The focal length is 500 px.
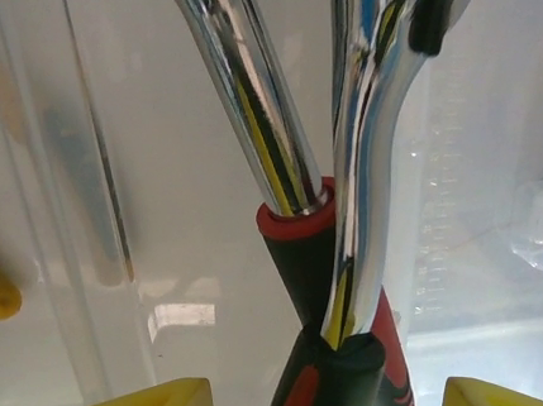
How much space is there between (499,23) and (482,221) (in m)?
0.073

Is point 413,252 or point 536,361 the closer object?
point 413,252

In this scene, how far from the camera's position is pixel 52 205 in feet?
0.556

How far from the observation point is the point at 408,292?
0.200 m

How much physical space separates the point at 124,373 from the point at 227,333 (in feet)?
0.146

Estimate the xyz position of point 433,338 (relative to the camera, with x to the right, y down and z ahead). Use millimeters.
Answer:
(72, 60, 212)

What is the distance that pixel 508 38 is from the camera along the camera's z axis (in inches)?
6.27

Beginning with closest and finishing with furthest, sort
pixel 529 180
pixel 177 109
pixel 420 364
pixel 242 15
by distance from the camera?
1. pixel 242 15
2. pixel 177 109
3. pixel 529 180
4. pixel 420 364

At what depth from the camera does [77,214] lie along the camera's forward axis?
0.172 metres

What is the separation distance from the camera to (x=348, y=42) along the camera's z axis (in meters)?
0.071

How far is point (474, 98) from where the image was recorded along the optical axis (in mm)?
167

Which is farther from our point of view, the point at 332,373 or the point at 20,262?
the point at 20,262

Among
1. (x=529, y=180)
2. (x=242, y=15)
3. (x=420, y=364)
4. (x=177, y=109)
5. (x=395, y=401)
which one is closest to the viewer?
(x=242, y=15)

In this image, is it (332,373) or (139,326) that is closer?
(332,373)

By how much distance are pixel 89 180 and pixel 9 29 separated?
48mm

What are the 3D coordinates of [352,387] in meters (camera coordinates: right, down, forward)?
(0.014, 0.033, 0.086)

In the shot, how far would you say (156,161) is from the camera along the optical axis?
0.167 metres

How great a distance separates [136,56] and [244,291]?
0.091m

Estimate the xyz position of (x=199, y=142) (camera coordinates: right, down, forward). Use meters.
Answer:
(-0.023, -0.020, 0.165)

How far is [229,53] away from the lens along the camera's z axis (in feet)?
0.236

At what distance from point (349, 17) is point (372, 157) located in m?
0.021

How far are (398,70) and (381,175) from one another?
0.054 feet

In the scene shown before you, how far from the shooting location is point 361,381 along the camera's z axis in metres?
0.086
